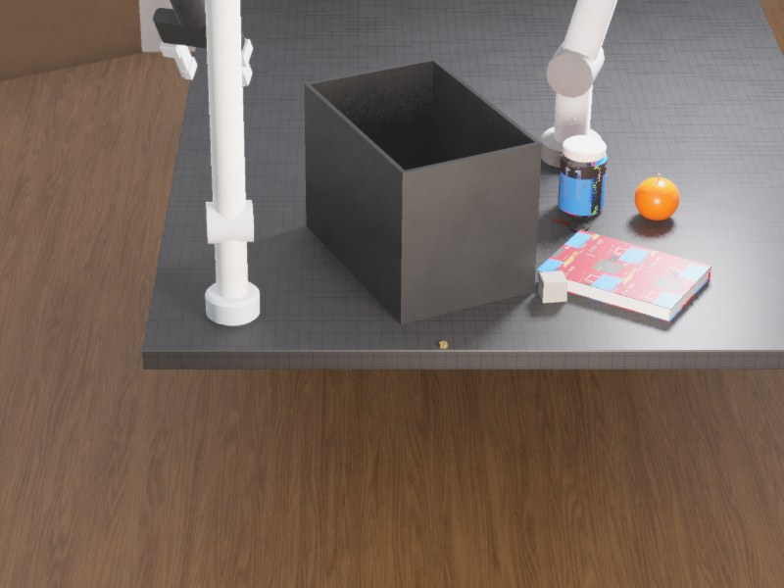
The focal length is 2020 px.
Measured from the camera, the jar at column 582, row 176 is 2.85 metres away.
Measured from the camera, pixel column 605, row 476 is 3.48 metres away.
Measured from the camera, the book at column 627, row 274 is 2.70 metres away.
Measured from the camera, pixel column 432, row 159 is 2.89 metres away.
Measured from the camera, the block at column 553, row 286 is 2.67 metres away.
